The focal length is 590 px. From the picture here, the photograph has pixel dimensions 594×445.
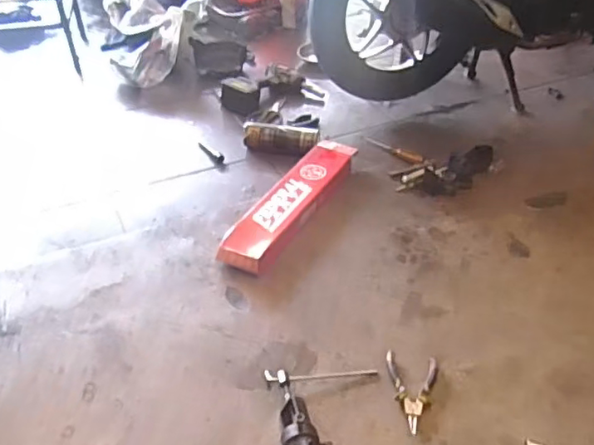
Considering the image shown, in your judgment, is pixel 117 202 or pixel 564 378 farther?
pixel 117 202

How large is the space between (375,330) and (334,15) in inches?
35.46

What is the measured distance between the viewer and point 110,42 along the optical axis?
2.239 metres

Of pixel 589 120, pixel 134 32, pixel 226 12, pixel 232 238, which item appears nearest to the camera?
pixel 232 238

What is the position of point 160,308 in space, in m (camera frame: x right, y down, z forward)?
(-0.266, 0.167, 1.155)

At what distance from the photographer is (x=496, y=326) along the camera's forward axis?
1121mm

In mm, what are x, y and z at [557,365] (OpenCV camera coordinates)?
(458, 252, 1057)

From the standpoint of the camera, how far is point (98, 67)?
225.6 cm

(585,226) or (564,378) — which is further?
(585,226)

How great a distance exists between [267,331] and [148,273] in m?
0.301

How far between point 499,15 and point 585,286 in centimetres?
72.4

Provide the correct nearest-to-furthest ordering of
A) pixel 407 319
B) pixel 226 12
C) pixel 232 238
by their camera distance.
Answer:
pixel 407 319, pixel 232 238, pixel 226 12

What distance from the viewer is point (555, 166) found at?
61.21 inches

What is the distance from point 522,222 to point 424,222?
0.749 feet

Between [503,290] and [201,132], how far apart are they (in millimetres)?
968

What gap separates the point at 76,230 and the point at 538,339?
39.74 inches

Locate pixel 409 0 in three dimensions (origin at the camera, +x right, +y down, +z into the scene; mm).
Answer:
(310, -610, 1613)

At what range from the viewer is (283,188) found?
54.41 inches

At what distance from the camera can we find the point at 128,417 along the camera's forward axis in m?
0.964

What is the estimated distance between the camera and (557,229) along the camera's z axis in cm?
136.9

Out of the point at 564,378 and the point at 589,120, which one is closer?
the point at 564,378

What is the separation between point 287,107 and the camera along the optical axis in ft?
6.098

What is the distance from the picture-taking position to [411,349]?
3.486ft
